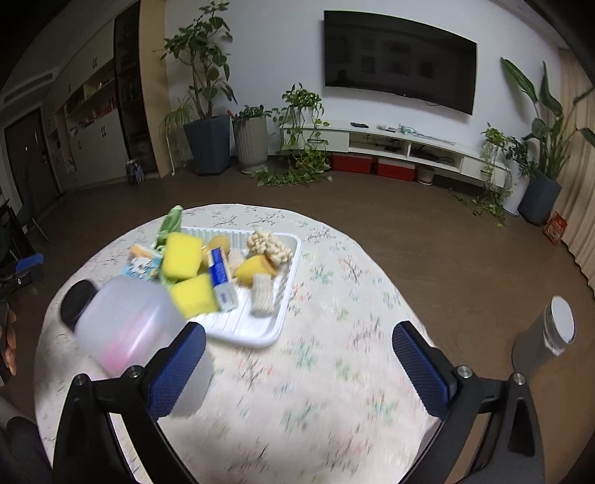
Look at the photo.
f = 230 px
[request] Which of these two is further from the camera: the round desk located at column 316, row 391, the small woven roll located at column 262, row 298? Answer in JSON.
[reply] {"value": "small woven roll"}
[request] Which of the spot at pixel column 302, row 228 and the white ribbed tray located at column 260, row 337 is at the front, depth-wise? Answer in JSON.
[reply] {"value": "white ribbed tray located at column 260, row 337"}
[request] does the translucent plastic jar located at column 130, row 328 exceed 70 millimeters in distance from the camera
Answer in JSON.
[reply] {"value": true}
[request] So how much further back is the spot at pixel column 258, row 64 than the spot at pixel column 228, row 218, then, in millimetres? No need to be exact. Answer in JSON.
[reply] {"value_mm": 948}
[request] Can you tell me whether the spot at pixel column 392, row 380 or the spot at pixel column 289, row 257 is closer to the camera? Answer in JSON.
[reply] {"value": "spot at pixel column 392, row 380"}
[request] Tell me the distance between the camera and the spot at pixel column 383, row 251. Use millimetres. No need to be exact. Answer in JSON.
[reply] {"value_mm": 1077}
